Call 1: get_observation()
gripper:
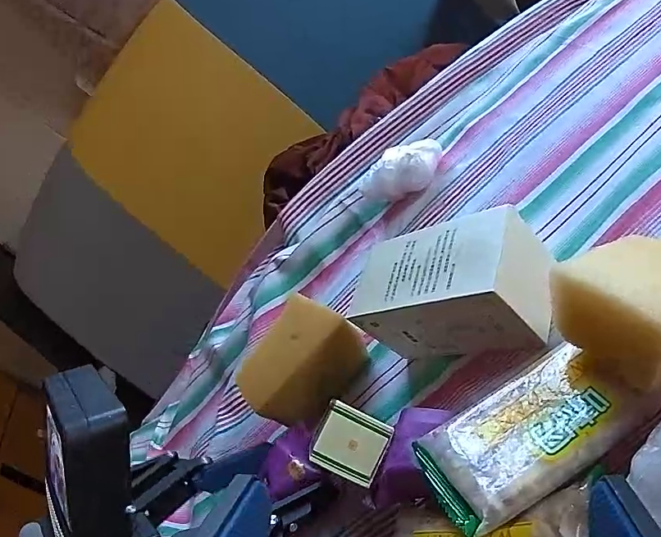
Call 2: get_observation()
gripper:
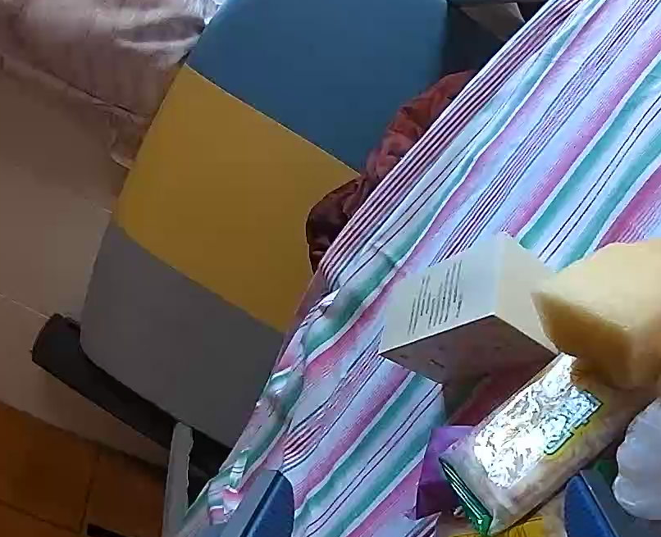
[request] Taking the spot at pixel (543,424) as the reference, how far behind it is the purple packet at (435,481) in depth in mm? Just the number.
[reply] 39
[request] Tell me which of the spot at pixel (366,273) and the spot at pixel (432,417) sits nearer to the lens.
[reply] spot at pixel (432,417)
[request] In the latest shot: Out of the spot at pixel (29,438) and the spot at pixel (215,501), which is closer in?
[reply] spot at pixel (215,501)
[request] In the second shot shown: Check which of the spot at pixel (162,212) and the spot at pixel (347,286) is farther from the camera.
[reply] spot at pixel (162,212)
